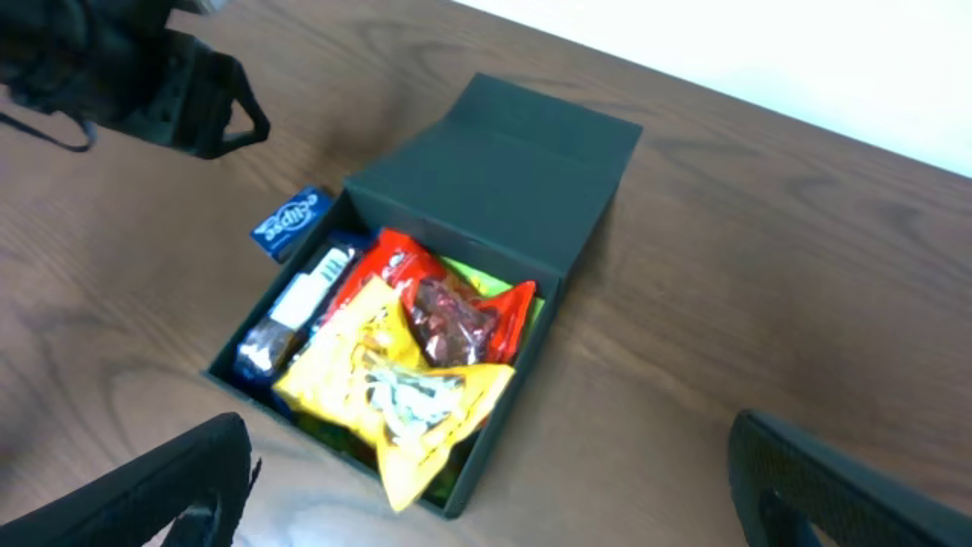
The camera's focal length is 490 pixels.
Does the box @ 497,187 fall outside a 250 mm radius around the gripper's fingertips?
Yes.

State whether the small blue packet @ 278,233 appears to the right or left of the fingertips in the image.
left

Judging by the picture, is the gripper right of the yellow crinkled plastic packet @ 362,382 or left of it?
right

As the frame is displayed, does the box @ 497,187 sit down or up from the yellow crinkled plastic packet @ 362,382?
up

